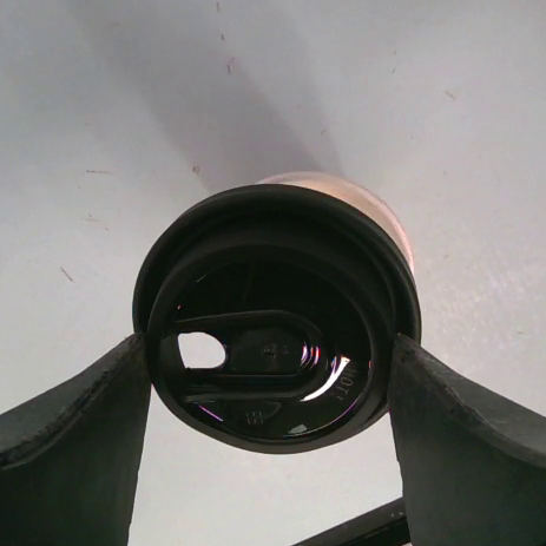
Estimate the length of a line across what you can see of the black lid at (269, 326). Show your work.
Actual span ≈ 8.2 cm
Edges: (217, 439), (329, 197)
Span in the image = √((329 - 217)² + (439 - 197)²) = 267 px
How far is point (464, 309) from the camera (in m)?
0.300
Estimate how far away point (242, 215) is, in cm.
13.9
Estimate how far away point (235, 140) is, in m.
0.285
